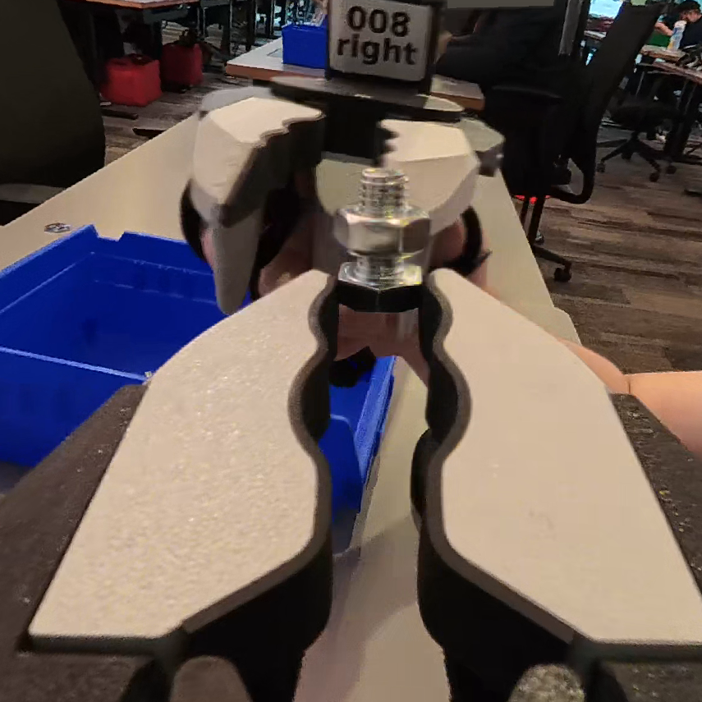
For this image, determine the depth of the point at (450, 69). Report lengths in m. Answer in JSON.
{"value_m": 2.091}
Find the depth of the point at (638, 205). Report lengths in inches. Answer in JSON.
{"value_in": 152.2}
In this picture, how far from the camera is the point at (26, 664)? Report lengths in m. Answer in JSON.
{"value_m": 0.064}
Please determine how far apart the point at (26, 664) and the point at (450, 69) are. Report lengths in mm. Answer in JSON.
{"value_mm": 2270}
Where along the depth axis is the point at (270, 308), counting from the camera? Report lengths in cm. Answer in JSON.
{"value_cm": 11.3}
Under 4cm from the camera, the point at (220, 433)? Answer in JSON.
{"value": false}
